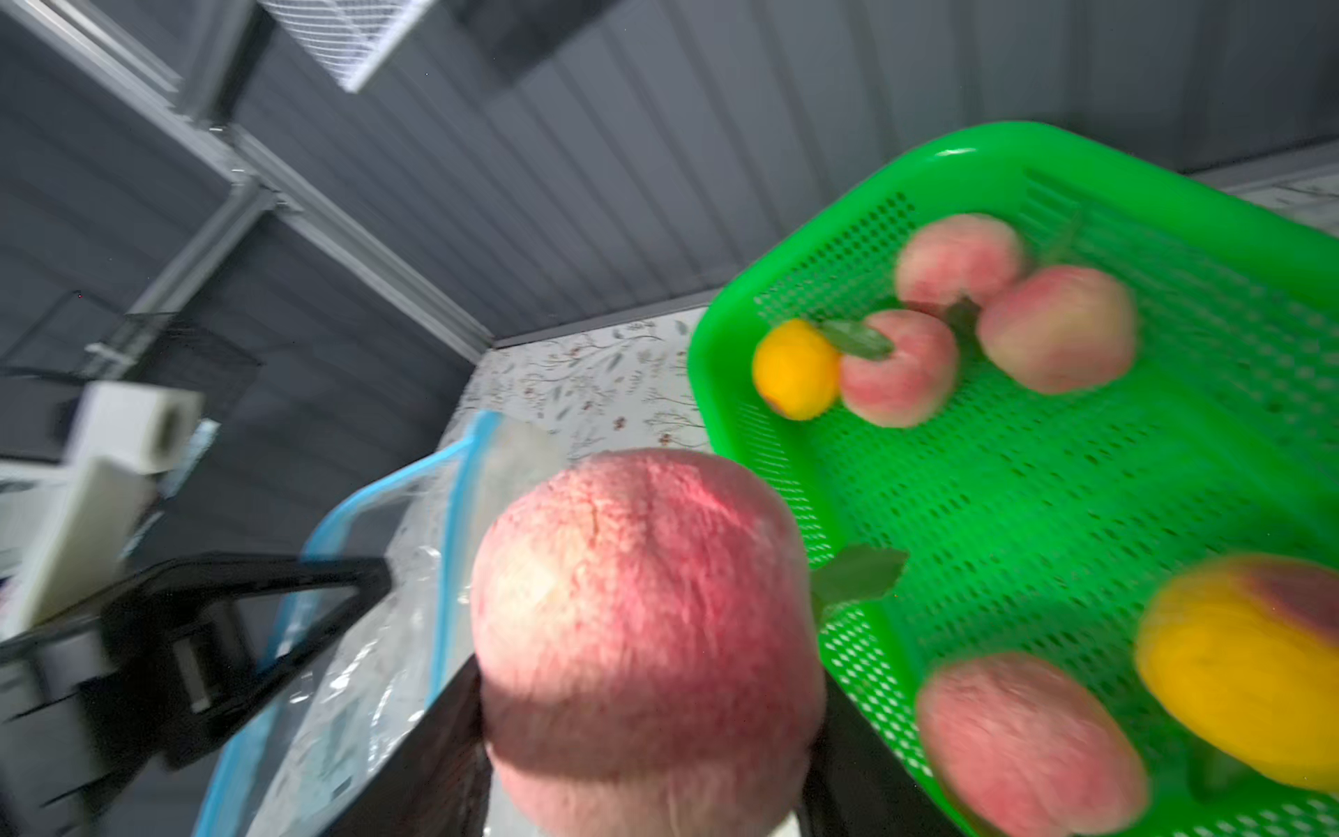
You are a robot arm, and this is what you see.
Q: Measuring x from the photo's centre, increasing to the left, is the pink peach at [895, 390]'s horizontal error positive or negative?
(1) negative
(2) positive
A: 1
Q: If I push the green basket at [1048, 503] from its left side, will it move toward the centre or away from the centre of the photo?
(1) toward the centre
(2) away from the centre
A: 2
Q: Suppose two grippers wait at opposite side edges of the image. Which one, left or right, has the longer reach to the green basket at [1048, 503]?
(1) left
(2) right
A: 1
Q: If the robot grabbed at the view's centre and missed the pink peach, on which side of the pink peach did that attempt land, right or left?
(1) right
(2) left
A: 2
